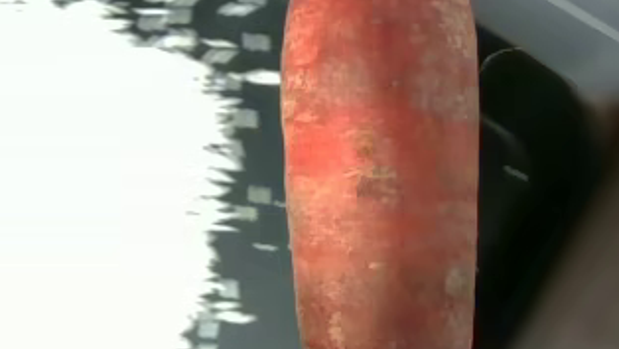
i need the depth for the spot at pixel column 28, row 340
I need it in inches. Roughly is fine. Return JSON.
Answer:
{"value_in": 8}
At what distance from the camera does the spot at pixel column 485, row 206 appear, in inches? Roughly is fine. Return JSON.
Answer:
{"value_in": 9}
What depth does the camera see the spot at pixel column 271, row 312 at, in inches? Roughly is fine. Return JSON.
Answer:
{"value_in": 8}
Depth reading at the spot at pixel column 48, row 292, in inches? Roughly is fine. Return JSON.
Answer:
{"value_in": 8}
